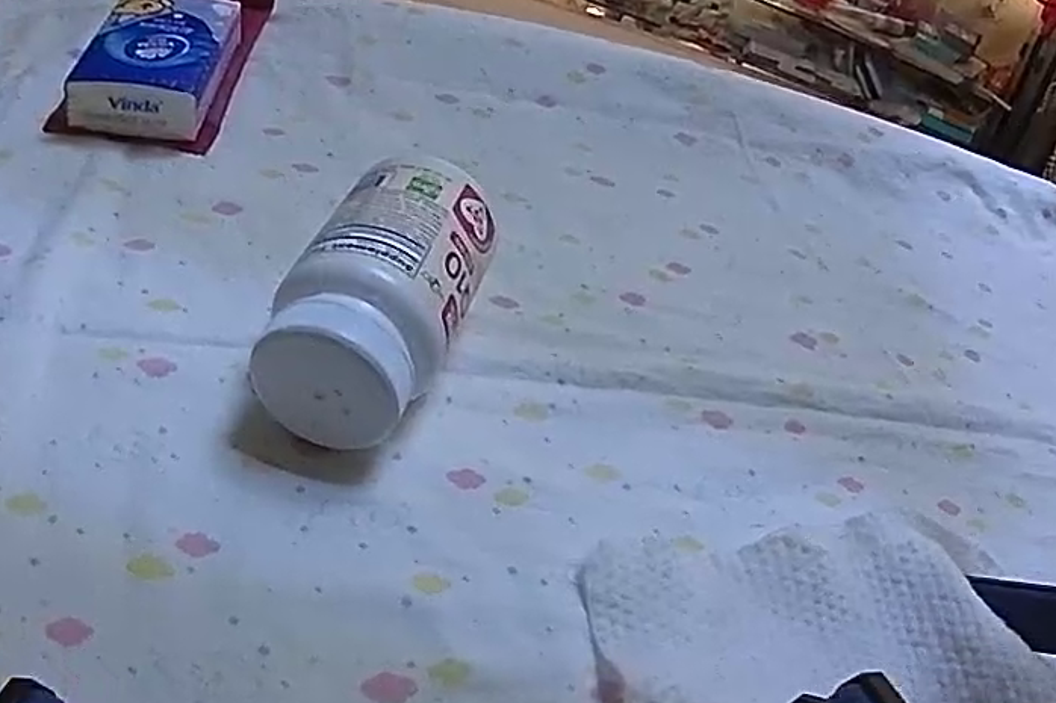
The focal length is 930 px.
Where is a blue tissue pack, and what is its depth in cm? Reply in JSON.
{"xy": [142, 79], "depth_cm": 31.4}
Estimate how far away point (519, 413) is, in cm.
26.5
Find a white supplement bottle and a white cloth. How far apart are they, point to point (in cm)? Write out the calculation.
White supplement bottle: at (369, 310), depth ≈ 22.3 cm
White cloth: at (707, 644), depth ≈ 22.0 cm
Difference in the image plane ≈ 11.6 cm
Depth difference = 22.3 − 22.0 = 0.3 cm
Distance = √(difference in the image plane² + depth difference²) = √(11.6² + 0.3²) = 11.6 cm
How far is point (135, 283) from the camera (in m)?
0.273
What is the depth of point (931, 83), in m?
2.226
